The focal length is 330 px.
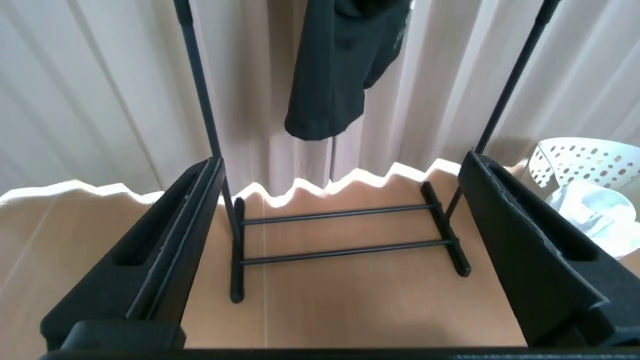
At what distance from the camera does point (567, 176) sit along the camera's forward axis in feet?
3.907

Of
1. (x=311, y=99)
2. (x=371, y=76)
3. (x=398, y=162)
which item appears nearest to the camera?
(x=311, y=99)

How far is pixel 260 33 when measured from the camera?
86.0cm

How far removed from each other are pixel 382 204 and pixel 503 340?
0.585 meters

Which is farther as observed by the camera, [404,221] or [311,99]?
[404,221]

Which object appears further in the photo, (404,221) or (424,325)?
(404,221)

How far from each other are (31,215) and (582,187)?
1852 mm

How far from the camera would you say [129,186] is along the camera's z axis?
1256 mm

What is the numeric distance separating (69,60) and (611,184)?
1.749m

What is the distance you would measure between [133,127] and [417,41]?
0.927m

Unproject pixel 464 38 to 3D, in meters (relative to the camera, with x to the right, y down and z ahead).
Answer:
(0.424, -0.410, 0.945)

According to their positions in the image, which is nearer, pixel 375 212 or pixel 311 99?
pixel 311 99

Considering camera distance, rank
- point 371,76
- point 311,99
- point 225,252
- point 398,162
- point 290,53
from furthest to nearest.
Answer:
1. point 398,162
2. point 225,252
3. point 290,53
4. point 371,76
5. point 311,99

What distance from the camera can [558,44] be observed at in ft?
3.354

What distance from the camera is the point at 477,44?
0.956 m

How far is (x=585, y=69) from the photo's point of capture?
1092 mm

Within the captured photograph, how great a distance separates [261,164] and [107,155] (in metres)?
0.537

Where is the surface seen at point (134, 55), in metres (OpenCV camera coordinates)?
(-0.501, -0.338, 0.881)

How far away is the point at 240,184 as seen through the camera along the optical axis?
4.218 ft

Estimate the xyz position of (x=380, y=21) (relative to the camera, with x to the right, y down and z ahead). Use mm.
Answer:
(120, -307, 632)

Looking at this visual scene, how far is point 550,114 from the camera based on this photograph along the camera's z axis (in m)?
1.217

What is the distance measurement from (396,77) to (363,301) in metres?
0.705

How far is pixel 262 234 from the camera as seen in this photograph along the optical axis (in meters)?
1.180
